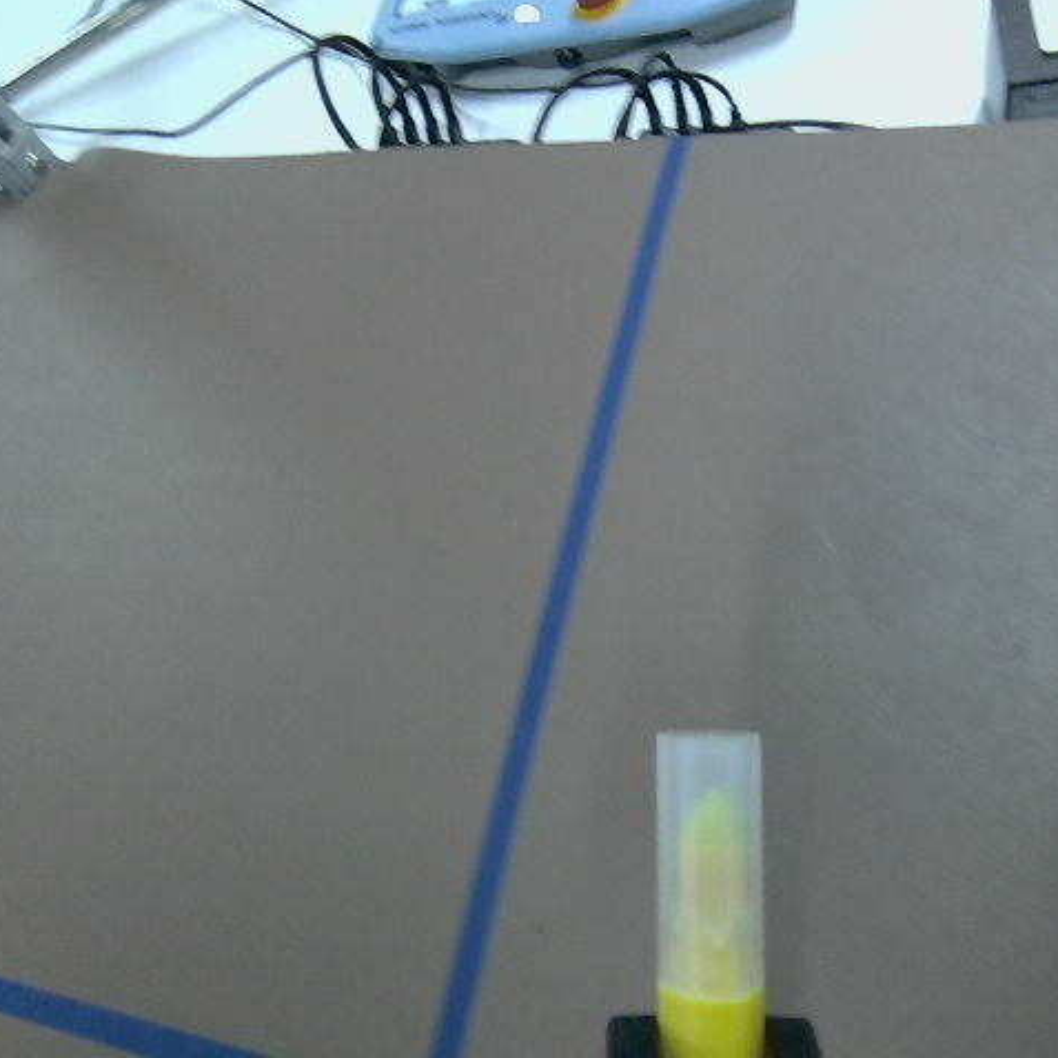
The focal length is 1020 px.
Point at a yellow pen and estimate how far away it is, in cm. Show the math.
Pixel: (708, 770)
Edges: (659, 894), (761, 894)
Span in pixels = 761 - 659 = 102 px
True span ≈ 1.5 cm
Distance from the camera = focal length · true span / span in pixels = 1020 · 1.5 / 102 = 15.0 cm
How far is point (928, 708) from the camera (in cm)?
31.7
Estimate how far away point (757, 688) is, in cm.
33.3
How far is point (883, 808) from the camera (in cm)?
30.5
